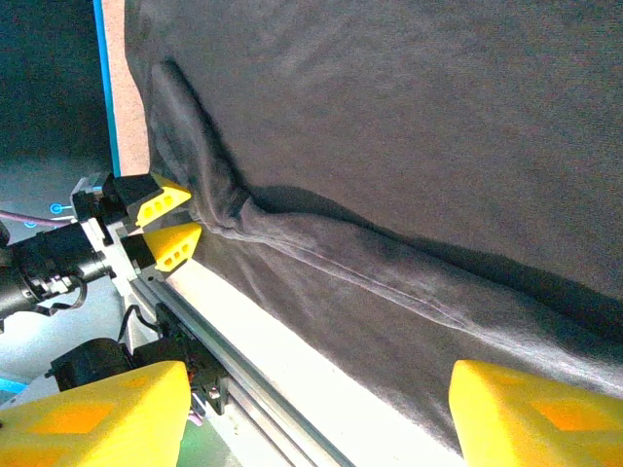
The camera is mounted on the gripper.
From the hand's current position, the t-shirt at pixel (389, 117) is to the right.
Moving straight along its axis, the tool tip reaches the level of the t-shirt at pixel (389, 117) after 15.2 cm.
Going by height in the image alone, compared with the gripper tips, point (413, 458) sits lower.
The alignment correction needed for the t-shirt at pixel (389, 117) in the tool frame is 4.1 cm right and 3.8 cm up.
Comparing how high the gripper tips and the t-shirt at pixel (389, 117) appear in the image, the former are lower.
